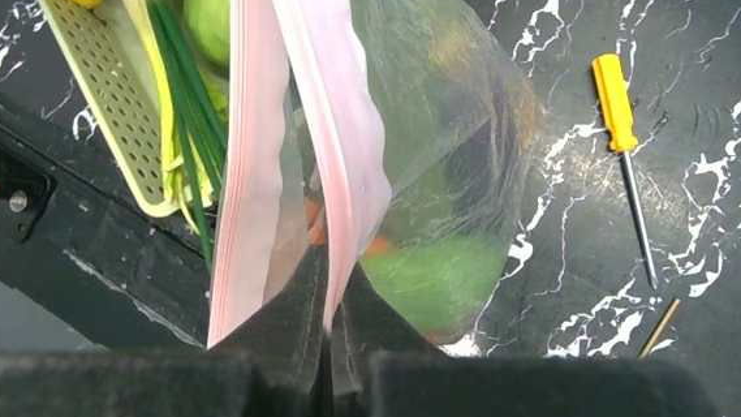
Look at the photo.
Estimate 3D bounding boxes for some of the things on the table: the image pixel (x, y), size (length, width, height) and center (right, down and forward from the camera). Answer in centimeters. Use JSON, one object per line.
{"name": "yellow screwdriver", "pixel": [607, 69], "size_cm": [16.3, 1.8, 1.5], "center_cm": [17.9, -2.6, 40.0]}

